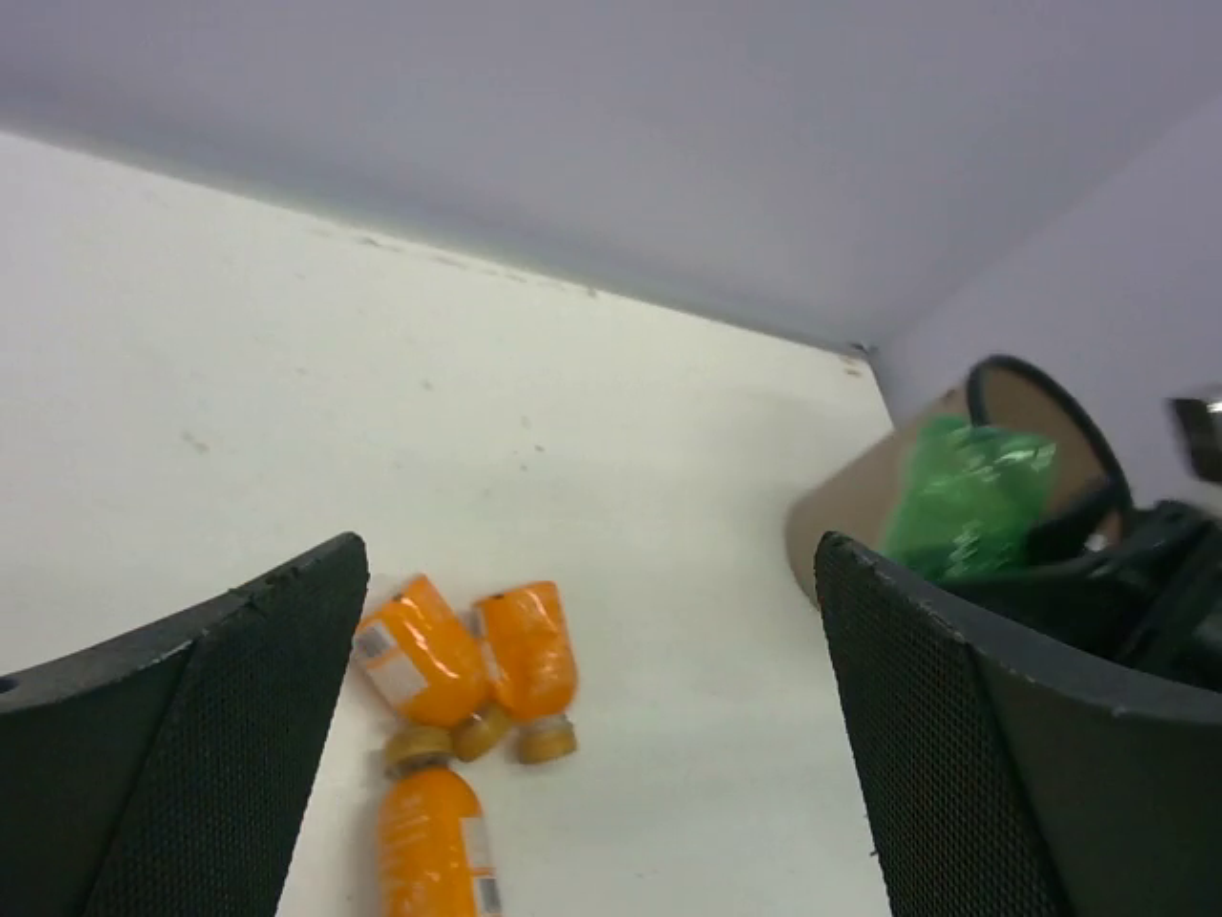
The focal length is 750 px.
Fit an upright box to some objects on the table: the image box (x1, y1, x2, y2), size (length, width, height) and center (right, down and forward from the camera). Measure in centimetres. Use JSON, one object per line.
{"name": "orange pill bottle", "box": [472, 581, 579, 764], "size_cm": [11.2, 5.2, 5.6], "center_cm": [-5.9, 15.0, 51.0]}

